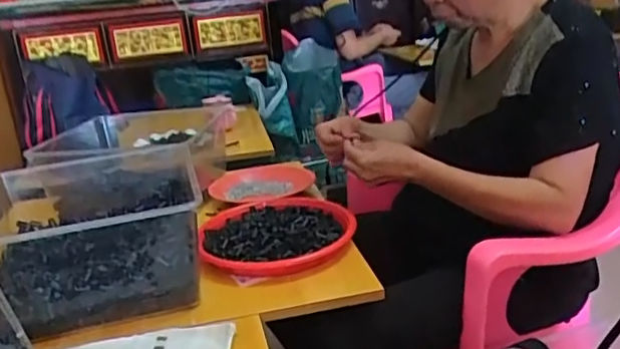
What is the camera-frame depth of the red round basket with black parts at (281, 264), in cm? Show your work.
Edge pixels: (198, 250), (356, 225)
Real size across the line of sight ≈ 24.7 cm
Apparent size = sqrt((356 - 198)^2 + (250 - 225)^2) = 160 px
Focal length ≈ 590 px
Distance from the camera = focal length * real size / apparent size = 590 * 24.7 / 160 = 91.1 cm
